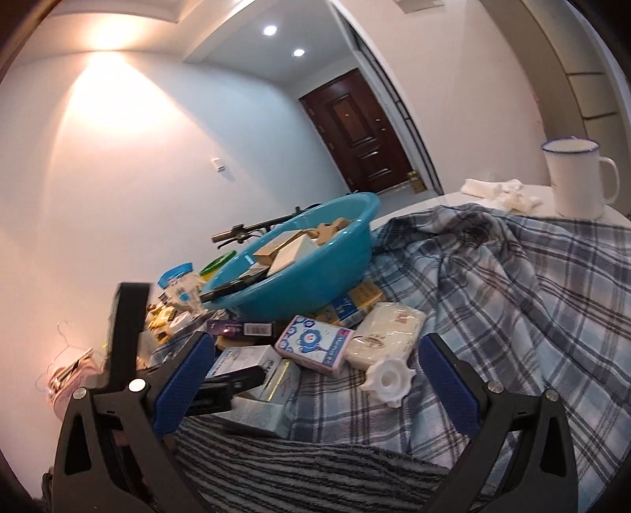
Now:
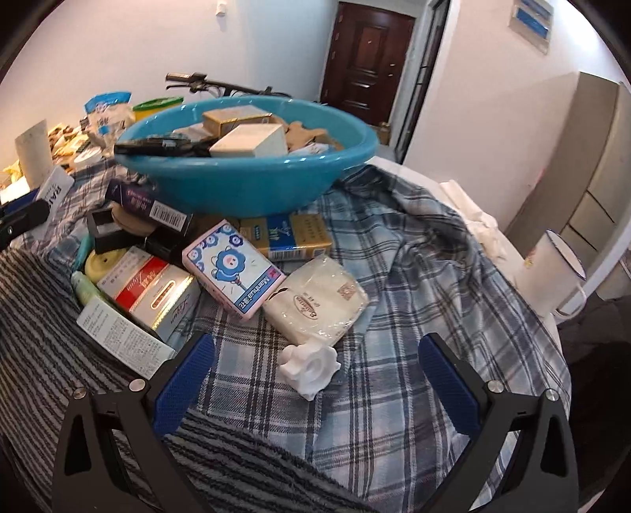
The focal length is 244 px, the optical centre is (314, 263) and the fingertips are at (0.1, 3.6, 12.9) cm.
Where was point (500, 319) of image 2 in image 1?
[550, 253]
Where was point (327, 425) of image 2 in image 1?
[420, 422]
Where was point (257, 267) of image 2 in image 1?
[330, 333]
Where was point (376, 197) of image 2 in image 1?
[411, 239]
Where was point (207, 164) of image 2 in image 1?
[268, 281]
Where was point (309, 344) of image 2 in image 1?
[377, 363]
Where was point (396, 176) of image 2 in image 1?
[412, 214]
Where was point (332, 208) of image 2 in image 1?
[381, 270]
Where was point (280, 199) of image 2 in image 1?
[331, 283]
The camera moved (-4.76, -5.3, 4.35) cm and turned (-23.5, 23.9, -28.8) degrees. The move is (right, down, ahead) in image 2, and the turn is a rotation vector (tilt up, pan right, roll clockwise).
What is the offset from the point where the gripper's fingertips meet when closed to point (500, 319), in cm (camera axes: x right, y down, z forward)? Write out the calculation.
Same point in image 1: (550, 253)
Lens distortion: too large to triangulate
Depth ~ 20.1 cm
Right of the camera ~ 20.2 cm
Down from the camera ~ 6.1 cm
Offset = (right, down, depth) - fingertips = (20.2, 6.1, 20.1) - (0.1, 3.6, 12.9) = (20.1, 2.5, 7.2) cm
Is that point where the fingertips would close? no
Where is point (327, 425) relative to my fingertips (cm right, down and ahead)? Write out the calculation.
Same point in image 1: (420, 422)
Lens distortion: too large to triangulate
Depth ~ 13.5 cm
Right of the camera ~ 0.9 cm
Down from the camera ~ 10.7 cm
Offset = (right, down, depth) - fingertips = (0.9, 10.7, 13.5) - (0.1, 3.6, 12.9) = (0.8, 7.1, 0.6) cm
Is that point where the fingertips would close? no
